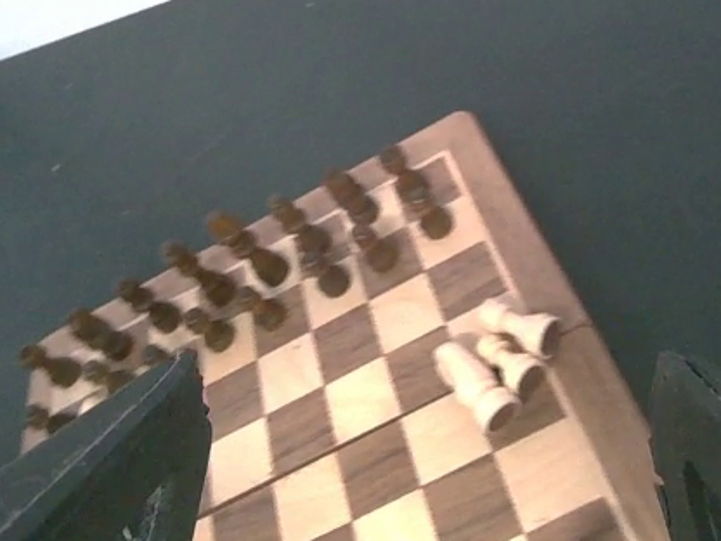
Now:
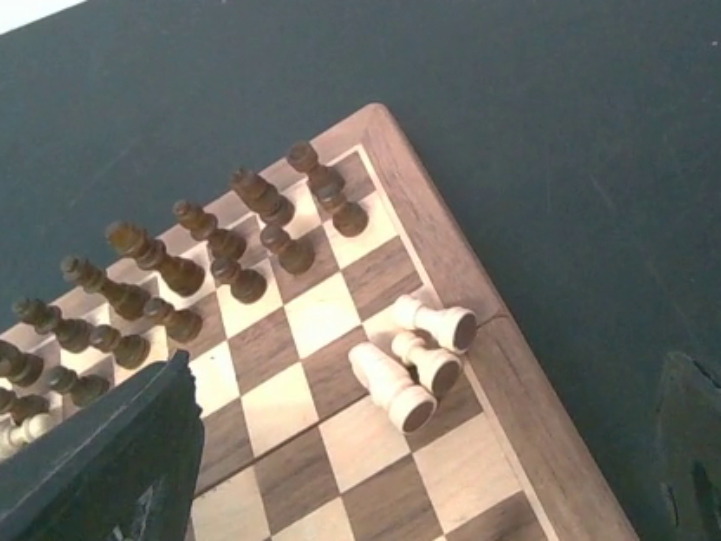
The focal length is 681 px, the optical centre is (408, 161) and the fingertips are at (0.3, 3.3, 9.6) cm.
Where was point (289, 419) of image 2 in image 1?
[372, 411]
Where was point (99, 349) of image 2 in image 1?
[192, 330]
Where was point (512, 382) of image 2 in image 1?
[596, 390]
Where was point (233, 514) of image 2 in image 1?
[314, 498]
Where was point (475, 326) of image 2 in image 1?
[560, 334]
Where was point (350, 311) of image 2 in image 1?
[435, 311]
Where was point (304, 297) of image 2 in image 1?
[388, 294]
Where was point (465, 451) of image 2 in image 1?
[548, 454]
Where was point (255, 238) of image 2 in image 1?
[341, 235]
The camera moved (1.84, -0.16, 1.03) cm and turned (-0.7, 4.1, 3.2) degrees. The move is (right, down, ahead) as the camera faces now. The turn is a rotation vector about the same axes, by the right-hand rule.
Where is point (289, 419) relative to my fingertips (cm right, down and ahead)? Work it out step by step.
Same point in image 1: (372, 411)
Lens distortion: small
With the camera's turn undone = (372, 411) rotated by (0.7, -4.1, -3.2) degrees = (337, 406)
Parallax in x = 337 − 289 = 48 px
Pixels from centre = 337 − 408 = -71 px
Depth = (focal length × move right − pixels from centre × move ahead) ÷ parallax = (681 × 1.84 − (-71) × 1.03) ÷ 48 = (1253.04 − (-73.13)) ÷ 48 = 1326.17 ÷ 48 = 27.6 cm
Right of the camera = (x − centre x) × depth ÷ focal length = (289 − 408) × 27.6 ÷ 681 = -4.8 cm
Down from the camera = (y − centre y) × depth ÷ focal length = (419 − 161) × 27.6 ÷ 681 = 10.5 cm
From the fingertips = (right, down, depth) − fingertips = (-4.8, 10.5, 27.6) − (0.3, 3.3, 9.6) = (-5.1, 7.2, 18.0) cm
Between the fingers? no
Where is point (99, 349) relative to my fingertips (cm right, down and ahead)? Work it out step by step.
Same point in image 1: (192, 330)
Lens distortion: small
With the camera's turn undone = (192, 330) rotated by (0.7, -4.1, -3.2) degrees = (148, 339)
Parallax in x = 148 − 99 = 49 px
Pixels from centre = 148 − 408 = -260 px
Depth = (focal length × move right − pixels from centre × move ahead) ÷ parallax = (681 × 1.84 − (-260) × 1.03) ÷ 49 = (1253.04 − (-267.8)) ÷ 49 = 1520.84 ÷ 49 = 31.0 cm
Right of the camera = (x − centre x) × depth ÷ focal length = (99 − 408) × 31.0 ÷ 681 = -14.1 cm
Down from the camera = (y − centre y) × depth ÷ focal length = (349 − 161) × 31.0 ÷ 681 = 8.6 cm
From the fingertips = (right, down, depth) − fingertips = (-14.1, 8.6, 31.0) − (0.3, 3.3, 9.6) = (-14.4, 5.3, 21.4) cm
Between the fingers? no
